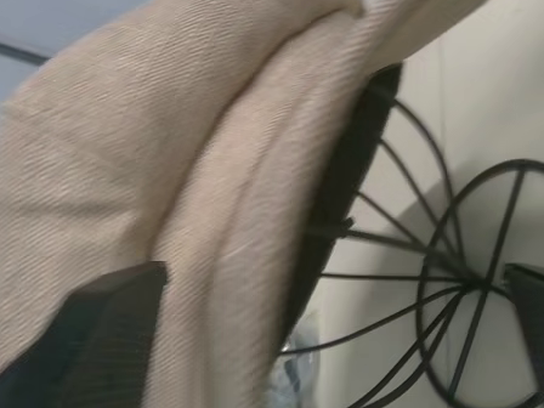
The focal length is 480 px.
The Euclidean distance from the spot at pixel x=313, y=137 to the hat stand at x=474, y=311 measures 19.0 cm.
The depth of the hat stand at x=474, y=311 is 25.5 cm.
The depth of the spot at pixel x=56, y=244 is 13.2 cm.
The direct distance between the spot at pixel x=492, y=171 and the spot at pixel x=85, y=261 works out to 22.9 cm.
